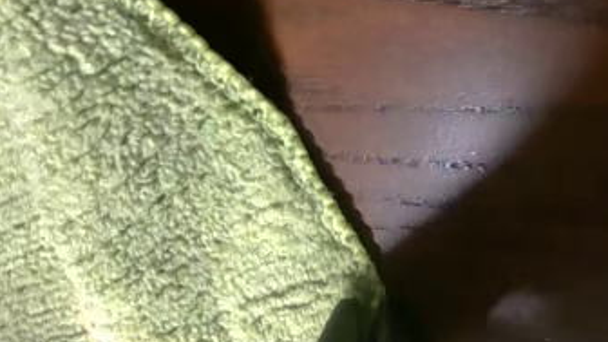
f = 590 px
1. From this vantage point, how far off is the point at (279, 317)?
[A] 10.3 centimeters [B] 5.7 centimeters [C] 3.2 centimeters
A
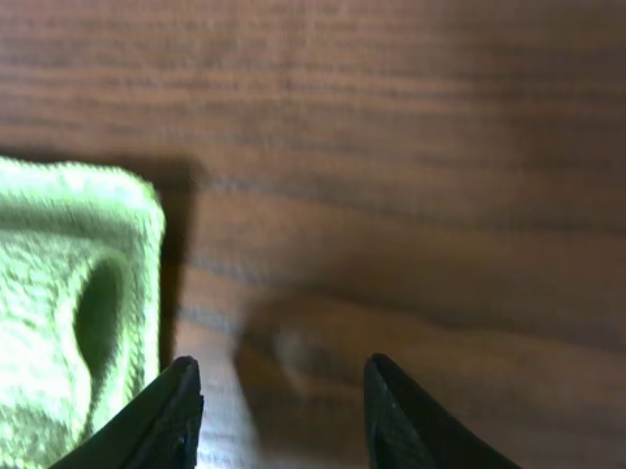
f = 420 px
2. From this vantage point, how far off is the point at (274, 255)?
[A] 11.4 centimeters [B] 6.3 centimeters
A
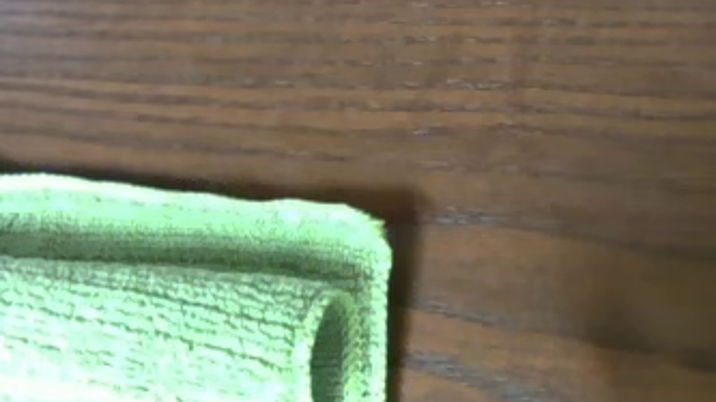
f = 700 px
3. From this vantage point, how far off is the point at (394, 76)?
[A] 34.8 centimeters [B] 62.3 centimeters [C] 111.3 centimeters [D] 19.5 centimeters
D
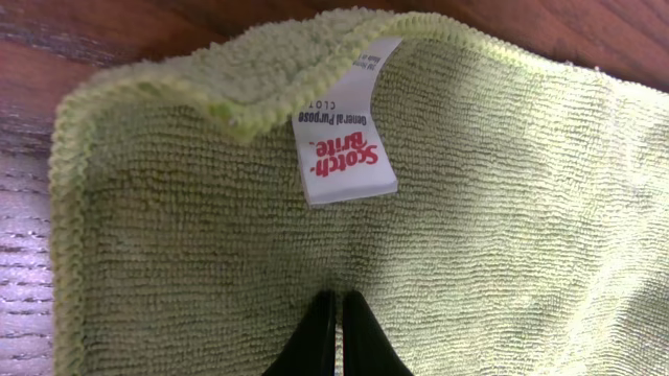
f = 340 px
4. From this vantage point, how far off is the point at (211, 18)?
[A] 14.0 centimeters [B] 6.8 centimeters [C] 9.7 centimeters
B
